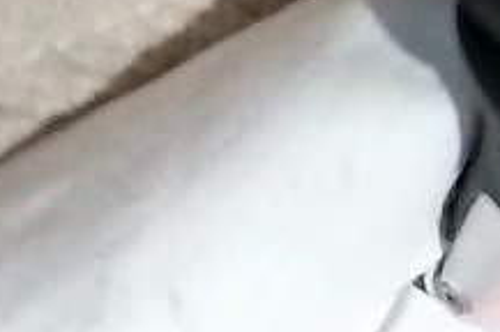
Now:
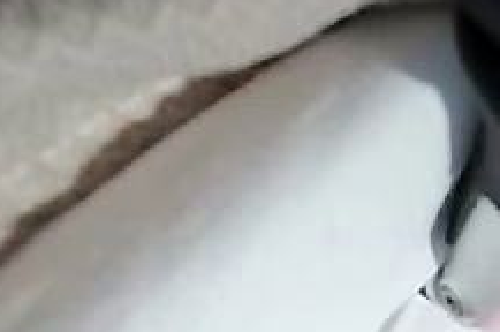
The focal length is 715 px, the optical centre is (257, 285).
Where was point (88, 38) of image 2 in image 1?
moved
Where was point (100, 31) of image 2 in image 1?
moved
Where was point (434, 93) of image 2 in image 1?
moved
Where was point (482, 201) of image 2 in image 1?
on the gripper
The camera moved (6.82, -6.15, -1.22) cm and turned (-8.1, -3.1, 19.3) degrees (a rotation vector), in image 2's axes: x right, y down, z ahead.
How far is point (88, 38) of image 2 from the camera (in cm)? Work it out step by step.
Match in image 1: it moved, so can't triangulate
Depth by eye ≈ 6.6 cm
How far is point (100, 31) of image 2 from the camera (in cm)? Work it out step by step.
Match in image 1: it moved, so can't triangulate
Depth by eye ≈ 6.6 cm
